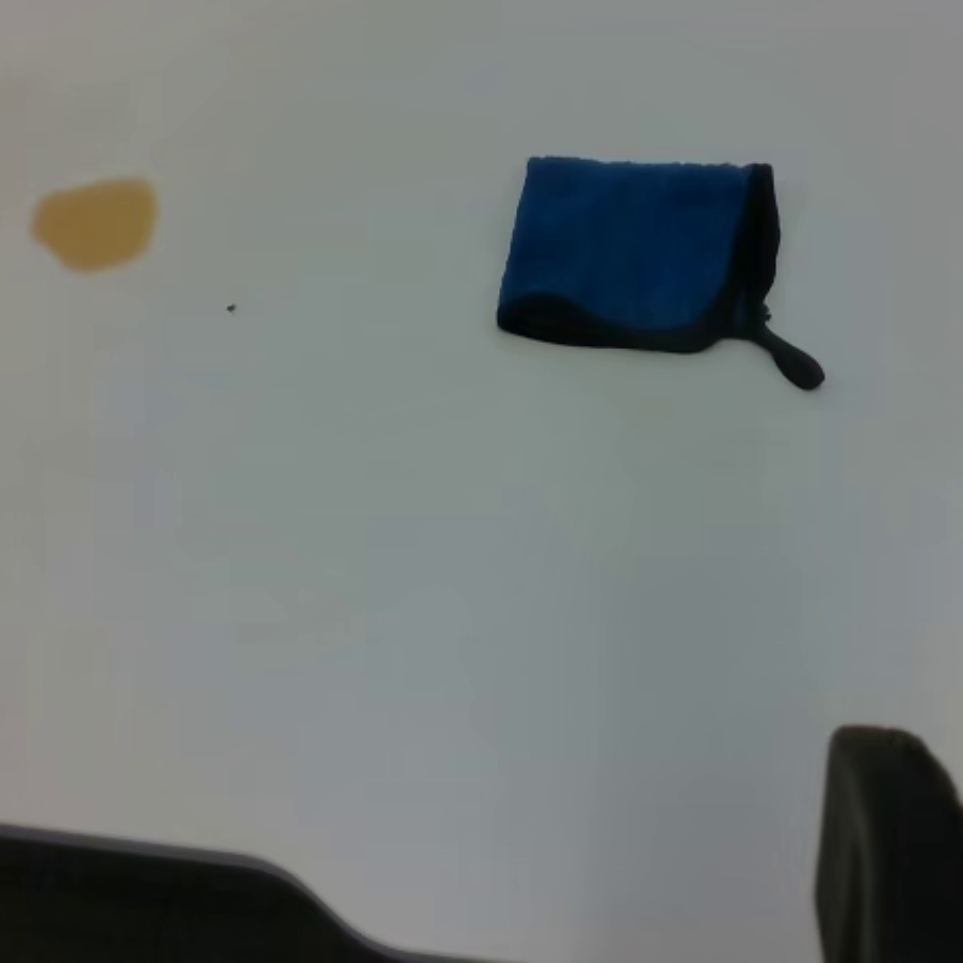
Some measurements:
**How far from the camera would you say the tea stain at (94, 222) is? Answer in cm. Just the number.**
62.4

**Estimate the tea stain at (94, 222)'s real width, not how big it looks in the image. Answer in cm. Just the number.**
5.5

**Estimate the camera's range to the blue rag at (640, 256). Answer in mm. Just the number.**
606

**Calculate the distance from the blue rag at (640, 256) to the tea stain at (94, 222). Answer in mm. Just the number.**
262

